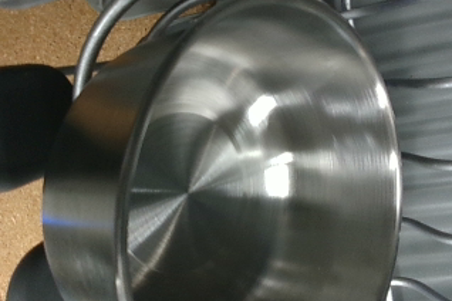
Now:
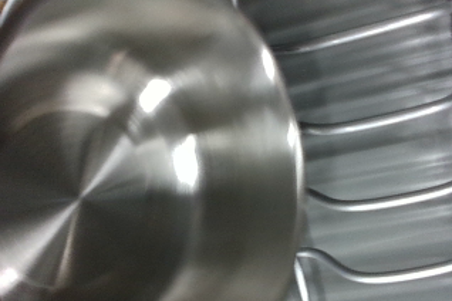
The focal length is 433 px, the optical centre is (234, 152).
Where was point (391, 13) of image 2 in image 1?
out of view
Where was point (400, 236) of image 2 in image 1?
out of view
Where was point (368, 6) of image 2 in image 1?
out of view
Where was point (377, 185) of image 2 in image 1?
out of view
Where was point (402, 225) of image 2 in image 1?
out of view
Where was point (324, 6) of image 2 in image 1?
[430, 42]
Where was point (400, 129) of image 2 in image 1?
out of view
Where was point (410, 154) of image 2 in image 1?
out of view
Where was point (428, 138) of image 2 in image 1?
out of view
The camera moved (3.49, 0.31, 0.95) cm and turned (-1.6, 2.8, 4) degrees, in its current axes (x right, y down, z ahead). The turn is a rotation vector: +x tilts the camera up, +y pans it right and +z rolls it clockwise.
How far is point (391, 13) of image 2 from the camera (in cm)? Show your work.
Same point in image 1: out of view, so can't triangulate
Depth: about 18.6 cm
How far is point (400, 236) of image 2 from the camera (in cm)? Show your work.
Same point in image 1: out of view, so can't triangulate
Depth: about 21.6 cm
